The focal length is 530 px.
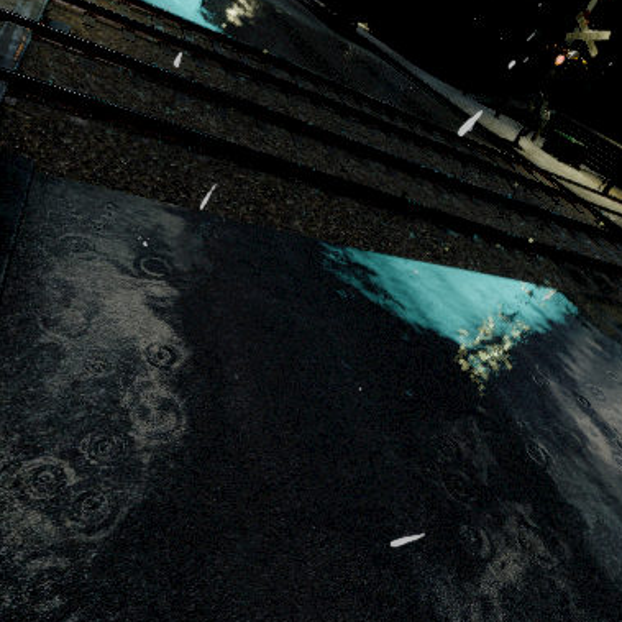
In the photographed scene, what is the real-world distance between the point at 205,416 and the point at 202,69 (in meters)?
7.96

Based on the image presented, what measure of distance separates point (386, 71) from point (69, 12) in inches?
687

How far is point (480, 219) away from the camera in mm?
9717

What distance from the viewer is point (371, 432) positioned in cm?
415

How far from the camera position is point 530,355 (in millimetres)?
6340

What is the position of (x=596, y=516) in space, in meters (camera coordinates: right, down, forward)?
(2.38, 1.65, 4.55)

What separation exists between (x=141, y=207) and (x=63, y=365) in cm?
218

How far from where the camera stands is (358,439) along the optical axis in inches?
159

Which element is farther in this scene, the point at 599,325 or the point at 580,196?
the point at 580,196

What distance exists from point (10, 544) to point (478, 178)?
12.4 meters

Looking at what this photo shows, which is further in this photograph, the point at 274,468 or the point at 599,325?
the point at 599,325

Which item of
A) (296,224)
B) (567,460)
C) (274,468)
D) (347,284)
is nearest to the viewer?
(274,468)

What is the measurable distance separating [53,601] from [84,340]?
61.5 inches

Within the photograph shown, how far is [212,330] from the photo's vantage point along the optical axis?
424 centimetres

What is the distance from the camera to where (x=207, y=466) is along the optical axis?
3331mm

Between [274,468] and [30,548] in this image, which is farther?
[274,468]

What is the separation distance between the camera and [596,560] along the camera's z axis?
4.15m

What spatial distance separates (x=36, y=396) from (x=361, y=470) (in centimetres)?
210

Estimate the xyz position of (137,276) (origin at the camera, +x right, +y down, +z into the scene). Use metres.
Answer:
(-1.39, -0.31, 4.34)

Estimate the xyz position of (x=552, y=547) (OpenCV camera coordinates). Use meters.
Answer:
(1.77, 1.68, 4.06)

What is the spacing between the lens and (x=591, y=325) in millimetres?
8058

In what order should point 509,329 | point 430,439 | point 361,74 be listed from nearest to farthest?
1. point 430,439
2. point 509,329
3. point 361,74

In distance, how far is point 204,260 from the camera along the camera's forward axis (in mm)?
4916
